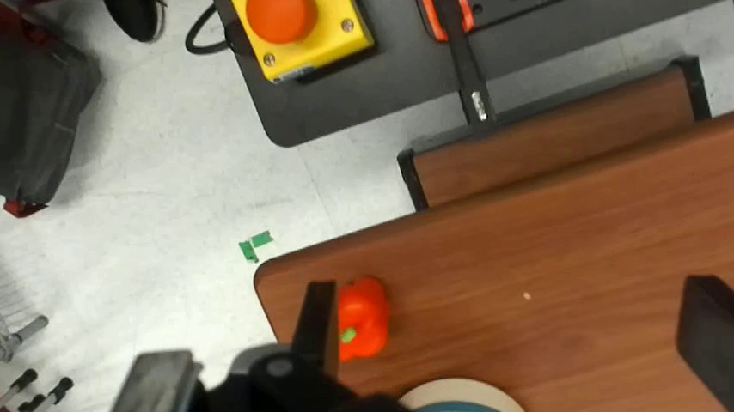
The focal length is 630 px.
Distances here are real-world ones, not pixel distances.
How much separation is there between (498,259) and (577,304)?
0.218ft

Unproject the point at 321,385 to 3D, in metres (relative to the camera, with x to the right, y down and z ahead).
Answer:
(-0.008, 0.031, 0.109)

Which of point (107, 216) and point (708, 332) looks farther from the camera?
point (107, 216)

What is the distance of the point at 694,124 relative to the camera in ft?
1.365

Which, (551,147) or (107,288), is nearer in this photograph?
(551,147)

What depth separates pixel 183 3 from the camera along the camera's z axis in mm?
1180

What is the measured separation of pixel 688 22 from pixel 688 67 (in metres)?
0.098

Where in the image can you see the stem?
(347, 336)

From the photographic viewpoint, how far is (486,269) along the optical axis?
0.448 meters

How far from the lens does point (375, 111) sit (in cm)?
47.8

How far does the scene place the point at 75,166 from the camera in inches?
51.18

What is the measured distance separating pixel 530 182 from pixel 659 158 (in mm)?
85

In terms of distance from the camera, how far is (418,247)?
0.451 m

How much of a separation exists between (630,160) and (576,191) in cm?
4.1

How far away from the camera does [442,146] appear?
3.618 ft

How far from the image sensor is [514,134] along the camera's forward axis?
1.071 meters

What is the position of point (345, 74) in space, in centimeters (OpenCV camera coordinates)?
(-1.6, -9.7, 47.4)

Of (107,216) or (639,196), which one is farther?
(107,216)
